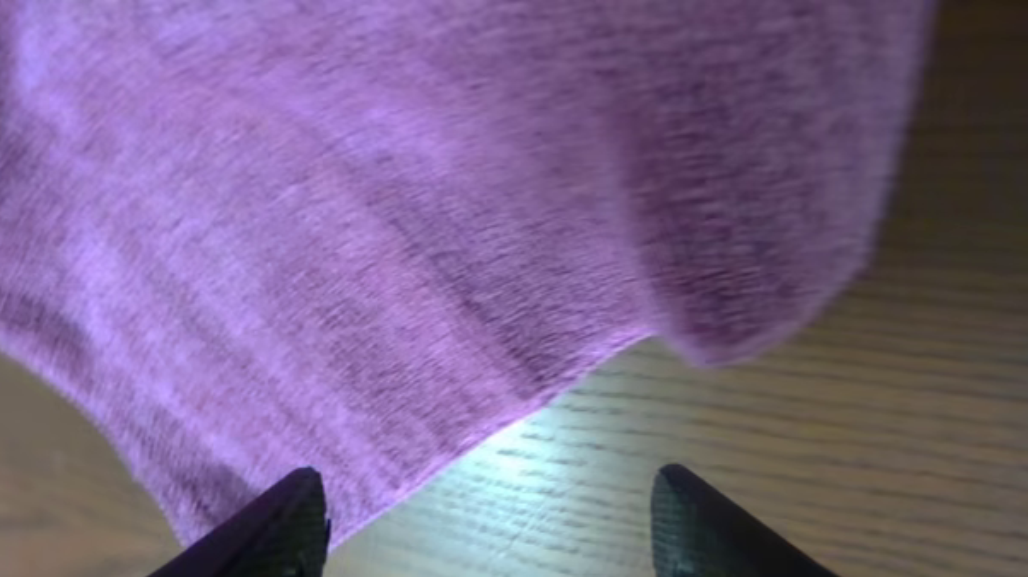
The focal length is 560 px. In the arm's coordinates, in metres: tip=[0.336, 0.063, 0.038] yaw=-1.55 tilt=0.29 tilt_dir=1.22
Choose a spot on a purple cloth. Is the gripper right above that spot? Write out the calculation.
Purple cloth: at (325, 215)
Spot straight below the gripper: (535, 384)
Gap right in the picture ≈ -0.055 m
Gap up in the picture ≈ 0.040 m
Picture right, in the arm's axes = (cos(yaw), sin(yaw)) = (cos(-1.55), sin(-1.55)) = (0.021, -1.000)
Picture up, in the arm's axes = (-sin(yaw), cos(yaw)) = (1.000, 0.021)
Move = gap right · picture right + gap up · picture up = -0.055 · (0.021, -1.000) + 0.040 · (1.000, 0.021) = (0.039, 0.056) m
Target = tip + move = (0.336, 0.063) + (0.039, 0.056) = (0.375, 0.119) m
Distance to move = √(0.039² + 0.056²) = 0.068 m
Lined up (within 0.02 m)? 0.068 ≥ 0.02, so no
